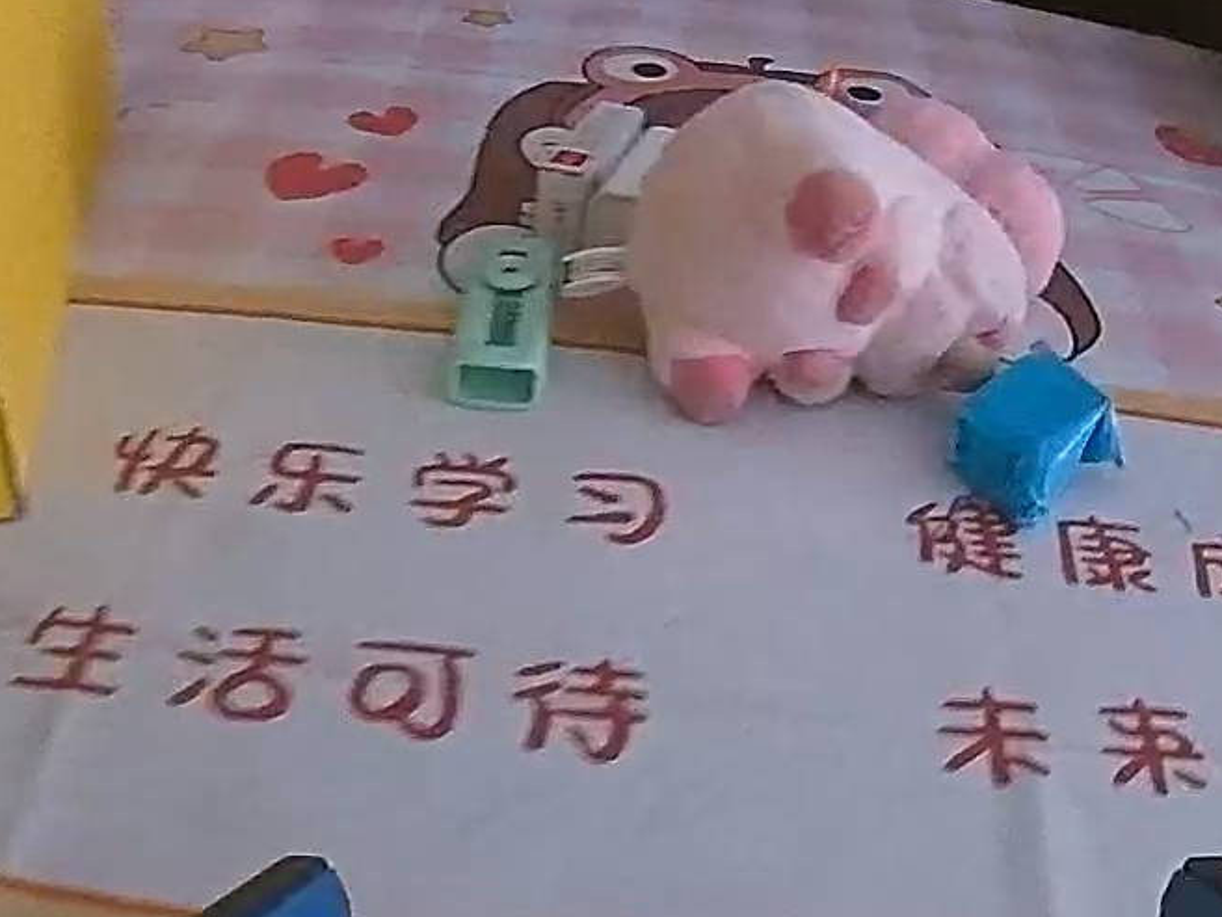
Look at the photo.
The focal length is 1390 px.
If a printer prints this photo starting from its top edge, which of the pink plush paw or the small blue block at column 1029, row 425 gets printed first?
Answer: The pink plush paw.
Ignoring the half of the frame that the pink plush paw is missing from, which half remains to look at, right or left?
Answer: Right.
